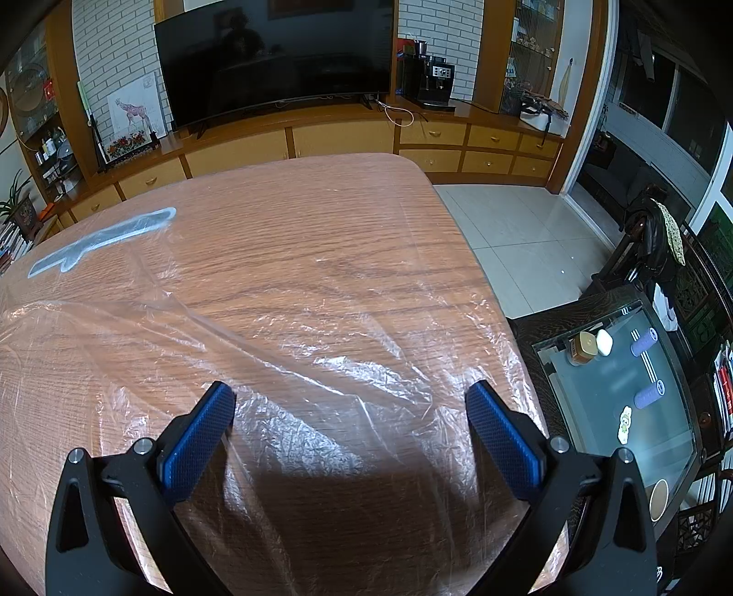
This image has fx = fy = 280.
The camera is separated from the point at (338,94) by one hundred twenty-one centimetres.
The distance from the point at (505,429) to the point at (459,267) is ten centimetres.
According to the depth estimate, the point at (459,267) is fifteen centimetres from the camera.
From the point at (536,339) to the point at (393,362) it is forty centimetres.
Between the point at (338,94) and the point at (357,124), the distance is twenty-four centimetres.
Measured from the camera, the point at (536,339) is forty centimetres away.
